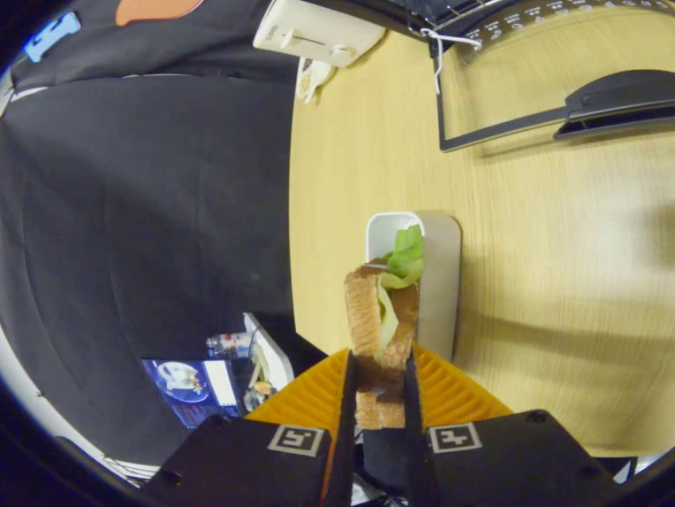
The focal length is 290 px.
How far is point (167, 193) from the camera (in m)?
0.64
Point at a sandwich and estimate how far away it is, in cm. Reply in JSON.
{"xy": [383, 332], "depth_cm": 12.8}
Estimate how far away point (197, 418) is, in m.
0.72
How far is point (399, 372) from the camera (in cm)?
12.3
